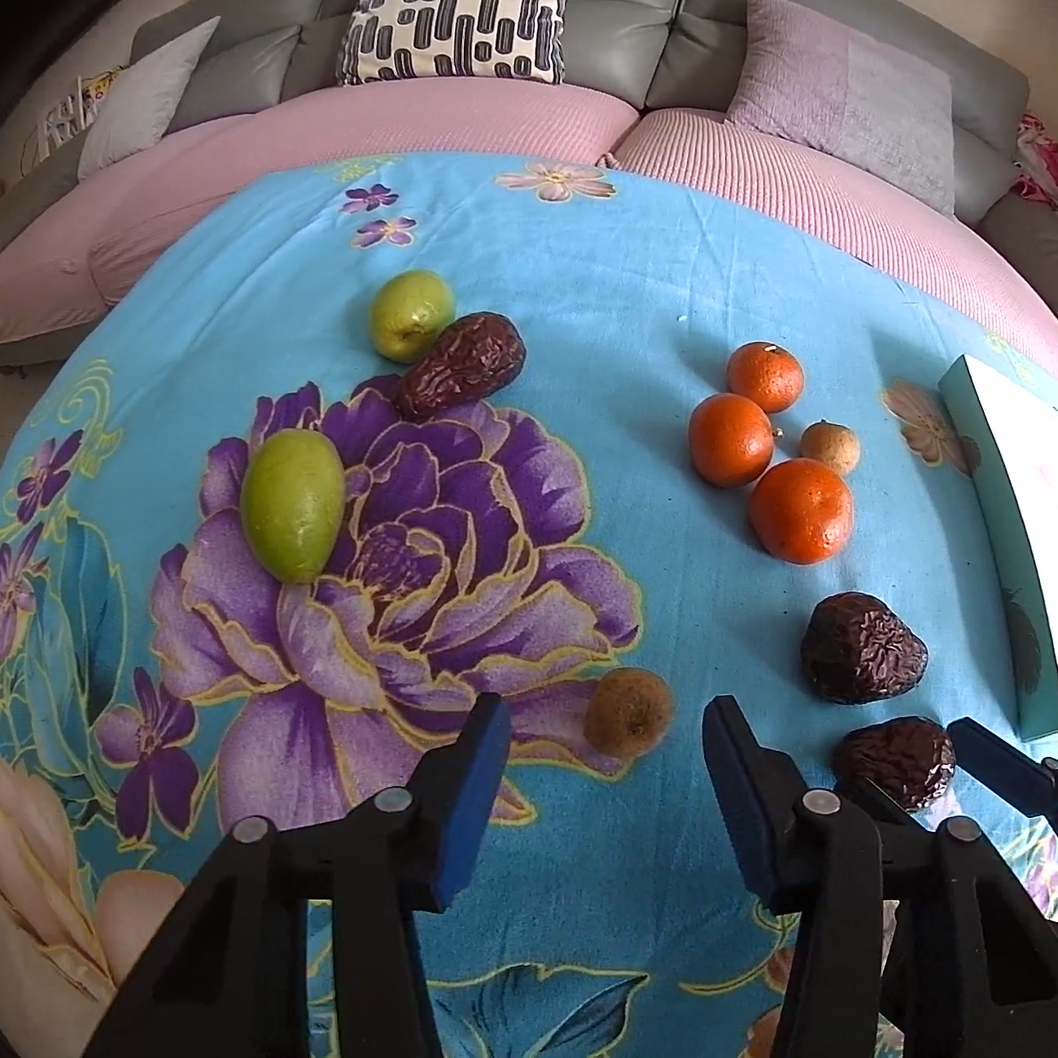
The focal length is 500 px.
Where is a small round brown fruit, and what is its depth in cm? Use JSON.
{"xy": [631, 706], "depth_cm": 12.8}
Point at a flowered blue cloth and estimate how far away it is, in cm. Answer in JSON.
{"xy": [211, 662], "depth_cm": 12.5}
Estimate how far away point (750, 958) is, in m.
0.12
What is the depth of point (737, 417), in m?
0.17
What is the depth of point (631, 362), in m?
0.21
